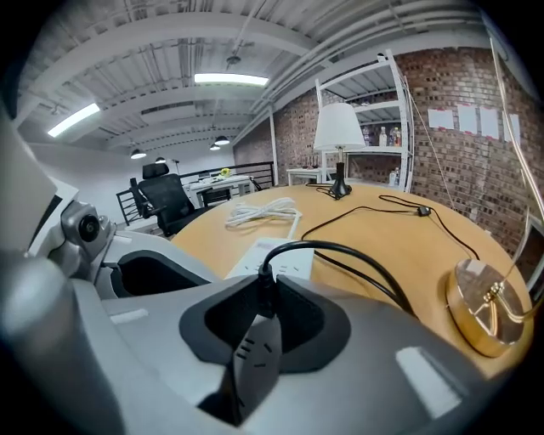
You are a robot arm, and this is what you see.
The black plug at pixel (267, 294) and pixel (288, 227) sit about 0.19m from each other.
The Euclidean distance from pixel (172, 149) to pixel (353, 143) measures 5.71m.
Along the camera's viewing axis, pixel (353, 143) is 0.36m out.
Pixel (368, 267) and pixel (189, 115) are 4.05m apart.
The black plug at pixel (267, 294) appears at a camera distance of 0.10m.
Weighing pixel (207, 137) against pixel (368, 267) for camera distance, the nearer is pixel (368, 267).
